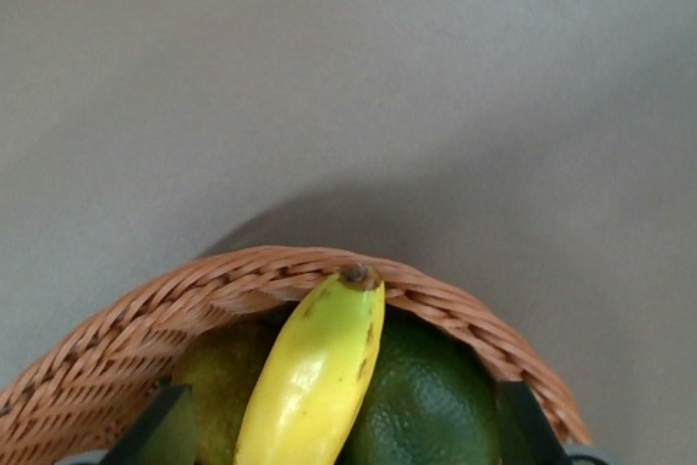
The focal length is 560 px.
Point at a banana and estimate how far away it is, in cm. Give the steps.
Position in the image: (316, 371)
Edges: (255, 388), (353, 421)
Size in pixels = √((353 − 255)² + (421 − 388)²) = 103 px
Physical size ≈ 3.6 cm
Distance = focal length × physical size / size in pixels = 560 × 3.6 / 103 = 19.6 cm
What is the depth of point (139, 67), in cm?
26.6
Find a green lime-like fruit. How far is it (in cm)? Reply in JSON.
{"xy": [423, 442], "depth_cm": 20.7}
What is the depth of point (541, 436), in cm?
11.9
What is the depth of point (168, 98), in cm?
26.8
